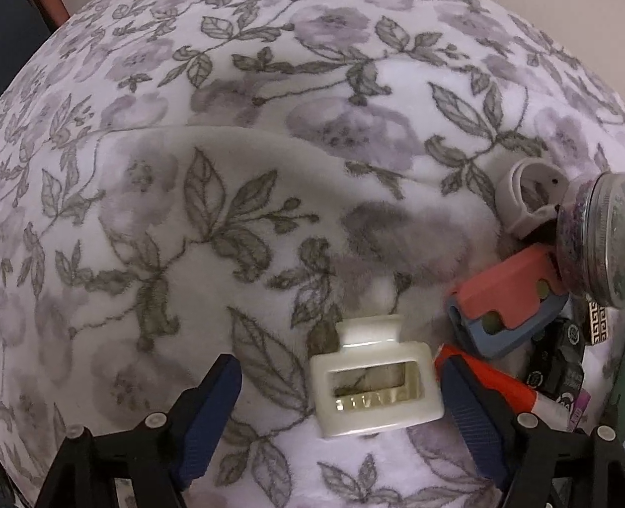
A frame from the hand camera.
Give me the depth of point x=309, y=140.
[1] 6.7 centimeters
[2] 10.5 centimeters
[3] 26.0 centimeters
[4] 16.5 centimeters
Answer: [4] 16.5 centimeters
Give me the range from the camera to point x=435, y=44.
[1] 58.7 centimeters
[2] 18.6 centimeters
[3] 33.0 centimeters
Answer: [2] 18.6 centimeters
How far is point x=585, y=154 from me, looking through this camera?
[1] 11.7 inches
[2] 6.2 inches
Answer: [2] 6.2 inches
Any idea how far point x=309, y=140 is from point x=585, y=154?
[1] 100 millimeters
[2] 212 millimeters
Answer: [2] 212 millimeters
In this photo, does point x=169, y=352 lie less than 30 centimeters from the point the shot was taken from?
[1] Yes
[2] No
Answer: [1] Yes
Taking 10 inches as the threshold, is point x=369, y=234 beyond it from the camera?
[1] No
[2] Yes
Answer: [1] No
